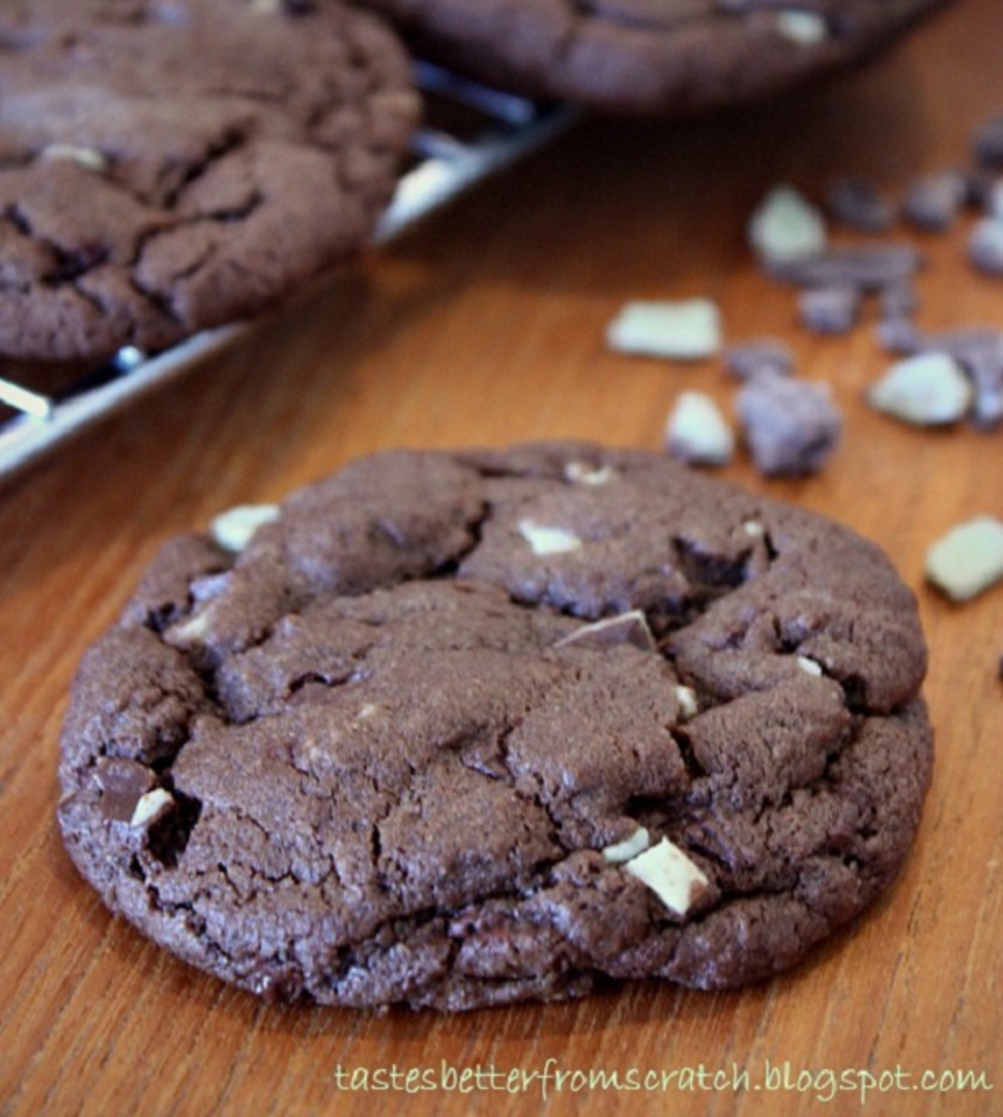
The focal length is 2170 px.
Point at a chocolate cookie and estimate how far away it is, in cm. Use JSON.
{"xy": [500, 734], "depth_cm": 19.4}
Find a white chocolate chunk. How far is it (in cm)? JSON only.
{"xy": [668, 329], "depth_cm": 25.4}
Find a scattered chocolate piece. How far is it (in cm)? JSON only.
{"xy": [854, 267], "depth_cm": 26.3}
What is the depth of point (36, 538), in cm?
22.8
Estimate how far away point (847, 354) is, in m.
0.254
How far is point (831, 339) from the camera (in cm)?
25.6
